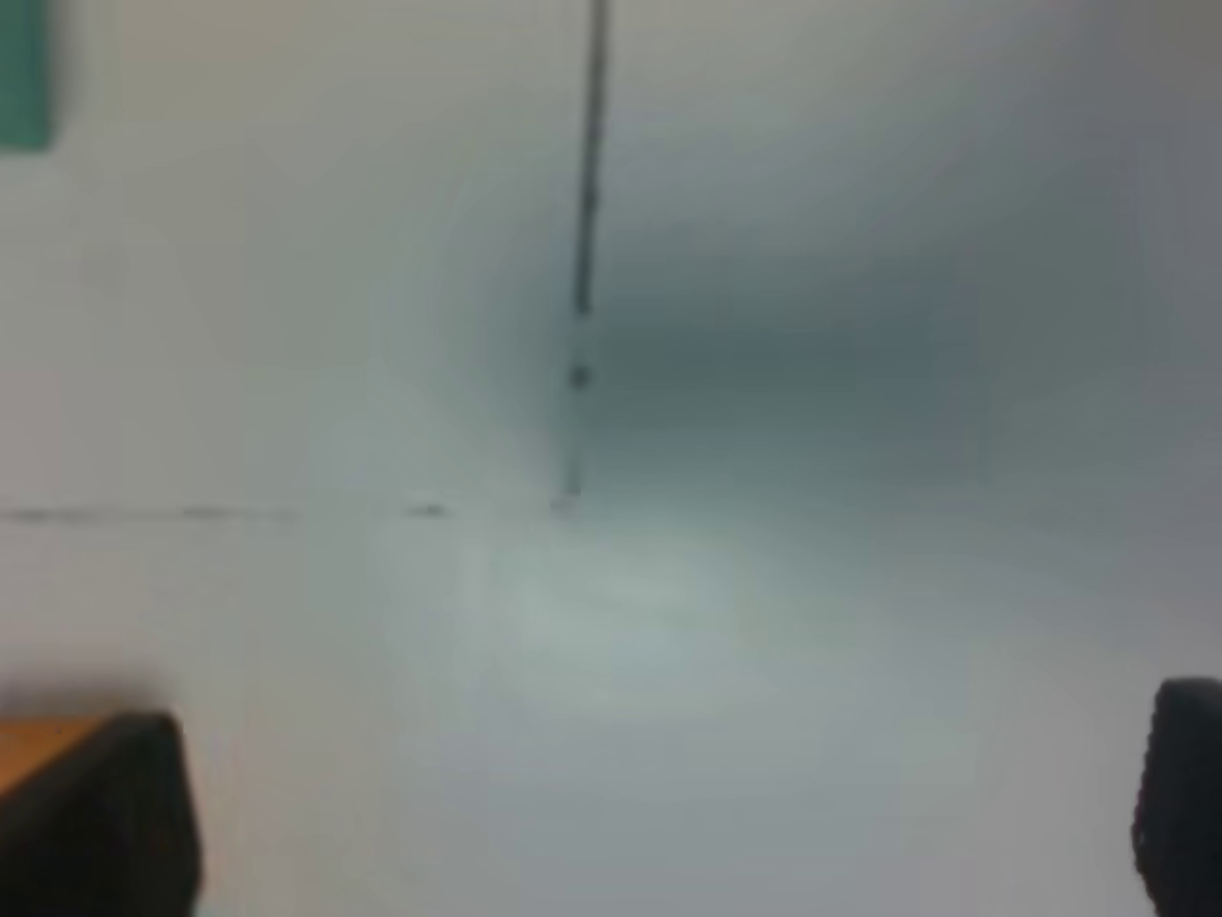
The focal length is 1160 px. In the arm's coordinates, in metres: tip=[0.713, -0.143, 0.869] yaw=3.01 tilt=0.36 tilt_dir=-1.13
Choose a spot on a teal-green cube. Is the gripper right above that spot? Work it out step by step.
Teal-green cube: at (35, 62)
Spot straight below the gripper: (717, 570)
Error right in the picture ≈ -0.124 m
Error up in the picture ≈ 0.092 m
Picture right, in the arm's axes = (cos(yaw), sin(yaw)) = (cos(3.01), sin(3.01)) = (-0.991, 0.131)
Picture up, in the arm's axes = (-sin(yaw), cos(yaw)) = (-0.131, -0.991)
Move = error right × picture right + error up × picture up = -0.124 × (-0.991, 0.131) + 0.092 × (-0.131, -0.991) = (0.111, -0.107) m
Target = tip + move = (0.713, -0.143) + (0.111, -0.107) = (0.824, -0.250) m
Distance to move = √(0.111² + (-0.107)²) = 0.154 m
Lined up (within 0.02 m)? 0.154 ≥ 0.02, so no
